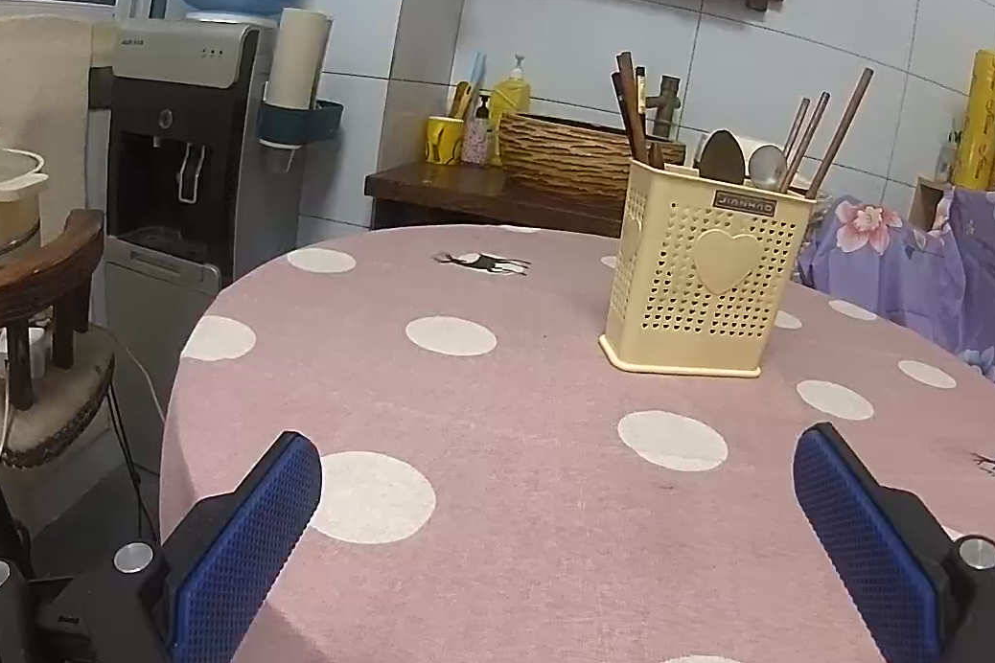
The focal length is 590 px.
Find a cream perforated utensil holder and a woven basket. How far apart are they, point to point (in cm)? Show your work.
Cream perforated utensil holder: at (707, 255), depth ≈ 42.3 cm
Woven basket: at (558, 155), depth ≈ 104.5 cm
Difference across the image ≈ 21.8 cm
Depth difference = 104.5 - 42.3 = 62.2 cm
Total distance = √(difference across the image² + depth difference²) = √(21.8² + 62.2²) = 65.9 cm
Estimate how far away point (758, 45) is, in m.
1.34
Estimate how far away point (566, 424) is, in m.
0.35
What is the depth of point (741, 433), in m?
0.38
